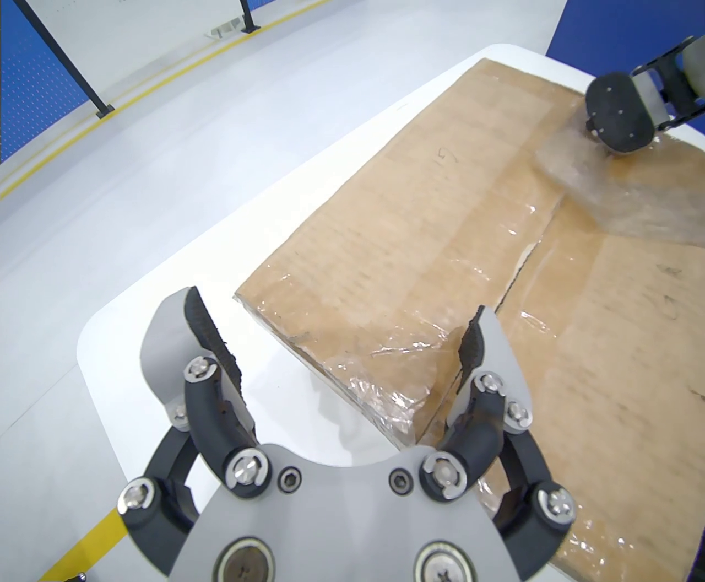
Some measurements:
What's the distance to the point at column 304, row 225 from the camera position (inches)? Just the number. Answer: 6.3
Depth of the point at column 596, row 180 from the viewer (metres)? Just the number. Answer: 0.162
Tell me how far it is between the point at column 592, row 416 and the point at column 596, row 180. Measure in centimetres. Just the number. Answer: 15.1
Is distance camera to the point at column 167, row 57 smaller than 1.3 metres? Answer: No.
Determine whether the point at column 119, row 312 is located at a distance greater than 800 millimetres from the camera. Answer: No.
